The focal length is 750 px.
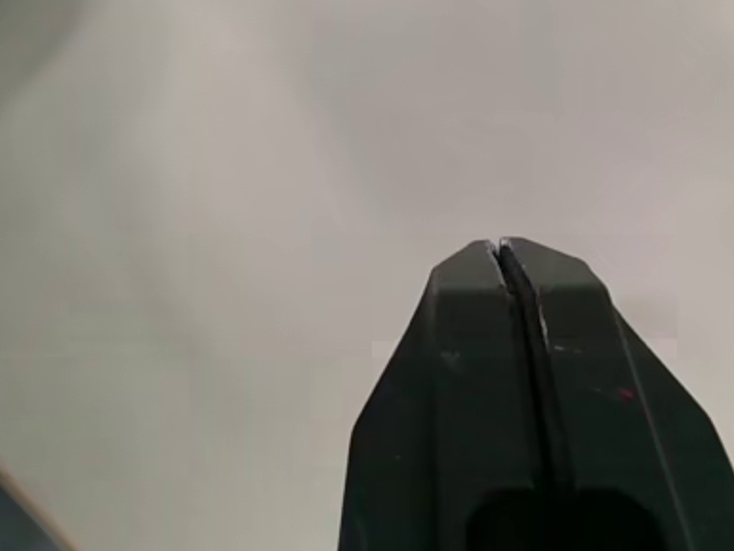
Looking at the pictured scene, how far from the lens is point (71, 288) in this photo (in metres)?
0.153

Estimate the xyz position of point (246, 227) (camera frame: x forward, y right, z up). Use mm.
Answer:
(150, -23, 10)

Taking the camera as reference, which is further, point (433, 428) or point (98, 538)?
point (98, 538)

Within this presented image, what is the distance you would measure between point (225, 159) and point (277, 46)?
1.00 inches

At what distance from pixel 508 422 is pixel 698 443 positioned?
0.017 meters

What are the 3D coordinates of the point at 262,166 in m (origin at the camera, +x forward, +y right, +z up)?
(0.150, -0.021, 0.022)

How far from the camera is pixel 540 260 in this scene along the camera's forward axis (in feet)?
0.267

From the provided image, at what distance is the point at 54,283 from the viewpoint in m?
0.153

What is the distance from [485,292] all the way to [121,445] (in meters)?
0.100

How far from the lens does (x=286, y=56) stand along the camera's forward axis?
0.151m

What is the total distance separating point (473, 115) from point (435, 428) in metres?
0.096

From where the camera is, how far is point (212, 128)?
15.2 cm

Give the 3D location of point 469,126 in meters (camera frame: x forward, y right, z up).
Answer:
(0.146, 0.021, 0.030)

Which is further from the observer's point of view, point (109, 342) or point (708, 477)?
point (109, 342)

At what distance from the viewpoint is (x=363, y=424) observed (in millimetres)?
67

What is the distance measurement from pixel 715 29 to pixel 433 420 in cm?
11.6

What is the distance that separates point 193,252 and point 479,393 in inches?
3.84

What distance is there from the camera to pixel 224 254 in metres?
0.150

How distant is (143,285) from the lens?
0.497 feet

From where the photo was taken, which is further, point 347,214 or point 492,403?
point 347,214

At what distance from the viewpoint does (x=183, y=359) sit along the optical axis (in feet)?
0.491
